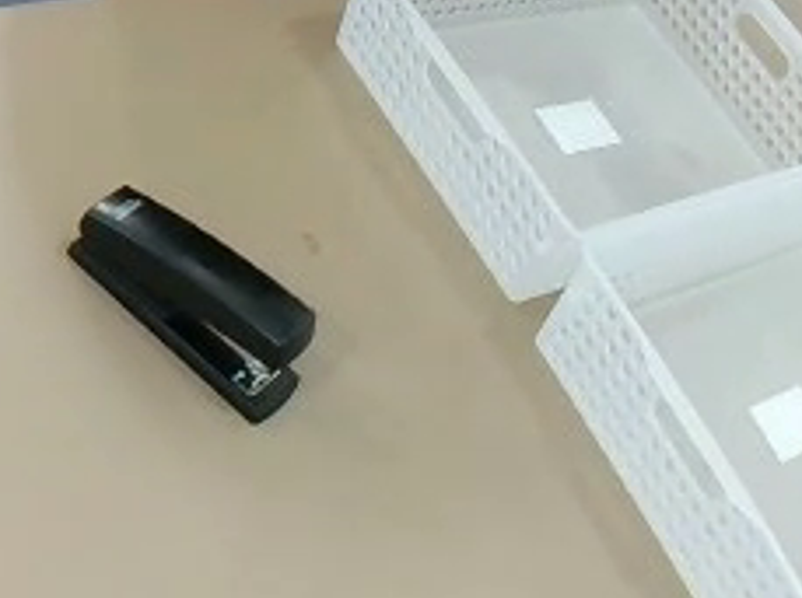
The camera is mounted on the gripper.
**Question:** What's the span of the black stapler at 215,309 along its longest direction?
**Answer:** 4.5 inches

